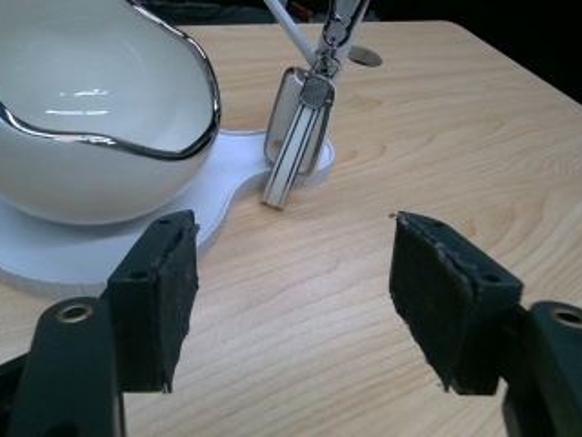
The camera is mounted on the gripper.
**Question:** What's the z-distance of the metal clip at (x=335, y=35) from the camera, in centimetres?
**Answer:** 23

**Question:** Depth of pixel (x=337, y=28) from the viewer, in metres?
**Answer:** 0.23

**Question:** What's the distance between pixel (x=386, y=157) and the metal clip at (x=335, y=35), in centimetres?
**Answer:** 15

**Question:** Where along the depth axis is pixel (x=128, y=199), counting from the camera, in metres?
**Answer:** 0.18

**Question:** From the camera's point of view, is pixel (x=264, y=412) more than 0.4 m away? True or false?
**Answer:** False

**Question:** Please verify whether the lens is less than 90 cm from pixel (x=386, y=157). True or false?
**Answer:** True

